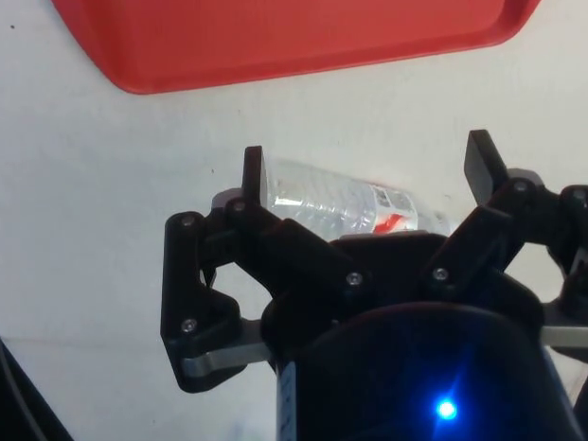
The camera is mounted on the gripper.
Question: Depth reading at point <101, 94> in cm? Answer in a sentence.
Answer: Point <101, 94> is at a depth of 49.7 cm.

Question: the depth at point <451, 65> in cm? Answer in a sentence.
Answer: Point <451, 65> is at a depth of 53.0 cm.

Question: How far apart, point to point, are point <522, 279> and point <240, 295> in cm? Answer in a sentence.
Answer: Measured in 3D, the distance from point <522, 279> to point <240, 295> is 36.6 cm.

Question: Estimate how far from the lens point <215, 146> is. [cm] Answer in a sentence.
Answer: From the viewpoint of this photo, point <215, 146> is 54.7 cm away.

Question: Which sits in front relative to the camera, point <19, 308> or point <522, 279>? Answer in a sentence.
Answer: Comparing point <19, 308> and point <522, 279>, the smaller distance from the camera belongs to point <19, 308>.

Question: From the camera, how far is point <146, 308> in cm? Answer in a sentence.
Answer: Looking through the camera, point <146, 308> is about 67.9 cm away.

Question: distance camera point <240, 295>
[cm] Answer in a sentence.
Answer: The camera sees point <240, 295> at a depth of 68.8 cm.

